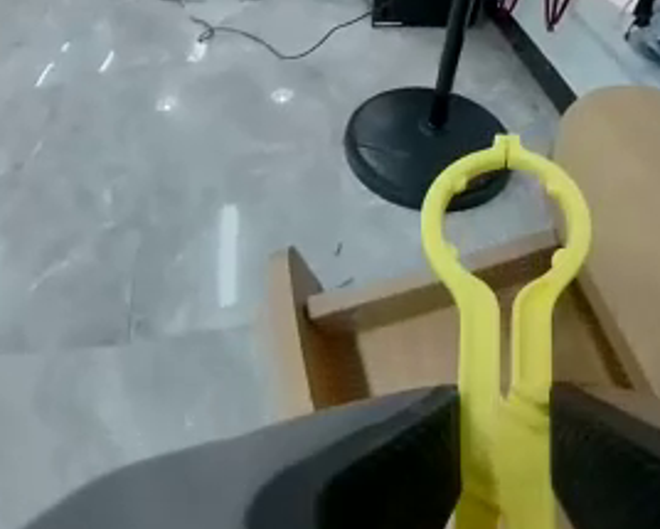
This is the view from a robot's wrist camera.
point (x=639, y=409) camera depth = 6.4 centimeters
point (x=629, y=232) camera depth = 18.8 centimeters
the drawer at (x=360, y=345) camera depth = 30.3 centimeters
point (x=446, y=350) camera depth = 28.4 centimeters
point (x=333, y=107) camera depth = 93.8 centimeters
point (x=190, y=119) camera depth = 93.7 centimeters
